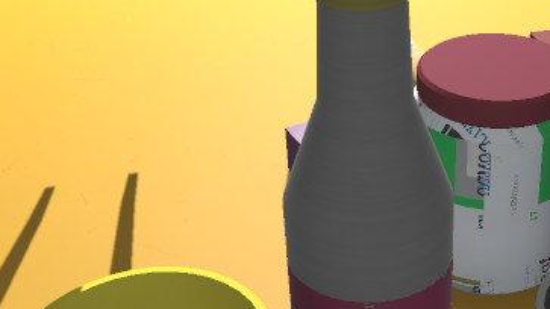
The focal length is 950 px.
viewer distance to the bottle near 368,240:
0.306 m
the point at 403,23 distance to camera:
0.289 m
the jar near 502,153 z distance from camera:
0.436 m
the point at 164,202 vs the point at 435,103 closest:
the point at 435,103
